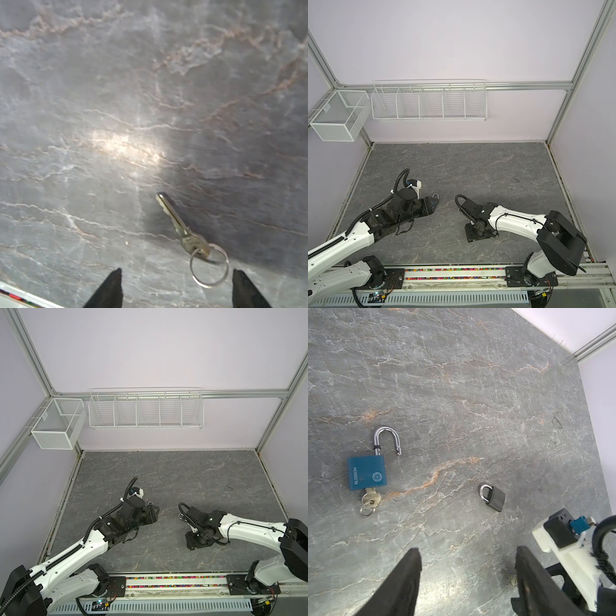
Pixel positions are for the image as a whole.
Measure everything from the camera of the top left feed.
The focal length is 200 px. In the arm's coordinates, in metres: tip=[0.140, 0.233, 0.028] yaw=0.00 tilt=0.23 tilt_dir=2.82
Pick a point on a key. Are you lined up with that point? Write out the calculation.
Key: at (182, 231)
Going straight down, the gripper lands at: (181, 250)
Offset right in the picture ≈ 0.001 m
Offset up in the picture ≈ 0.013 m
Picture right, in the arm's axes = (cos(yaw), sin(yaw)) = (cos(0.00), sin(0.00)) = (1.000, 0.000)
Picture up, in the arm's axes = (-sin(yaw), cos(yaw)) = (0.000, 1.000)
Move = offset right × picture right + offset up × picture up = 0.001 × (1.000, 0.000) + 0.013 × (0.000, 1.000) = (0.001, 0.013) m
Goal = tip + move = (0.140, 0.233) + (0.001, 0.013) = (0.141, 0.246) m
Length of the move = √(0.001² + 0.013²) = 0.013 m
Lined up (within 0.02 m)? 0.013 < 0.02, so yes
